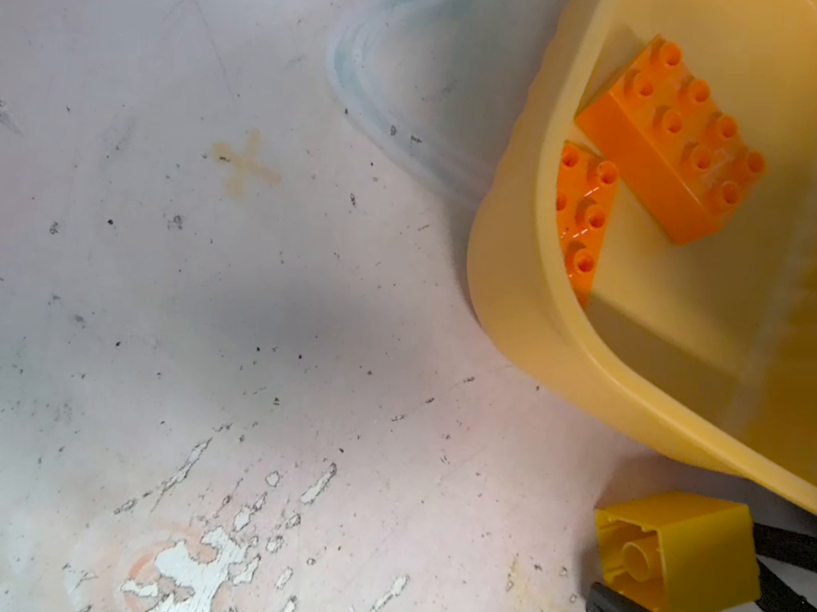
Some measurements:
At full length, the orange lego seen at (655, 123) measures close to 64 mm.
